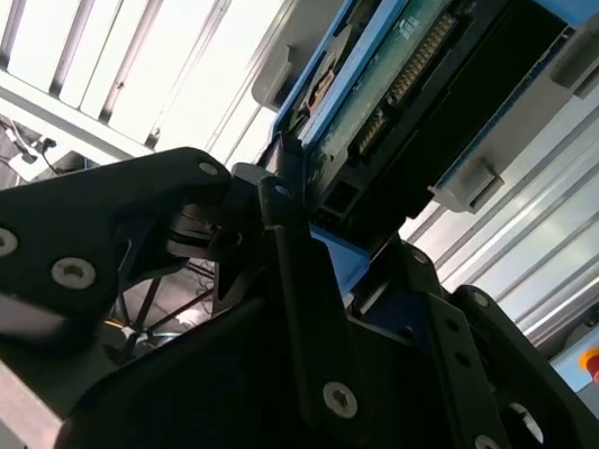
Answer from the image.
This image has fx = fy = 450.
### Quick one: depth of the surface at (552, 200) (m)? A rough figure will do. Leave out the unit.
0.39

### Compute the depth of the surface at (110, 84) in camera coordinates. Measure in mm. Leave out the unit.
333

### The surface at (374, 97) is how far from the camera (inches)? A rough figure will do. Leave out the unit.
5

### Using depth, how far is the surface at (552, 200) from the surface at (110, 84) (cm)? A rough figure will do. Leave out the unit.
38

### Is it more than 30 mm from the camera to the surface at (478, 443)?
Yes

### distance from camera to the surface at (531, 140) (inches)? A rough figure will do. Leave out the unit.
14

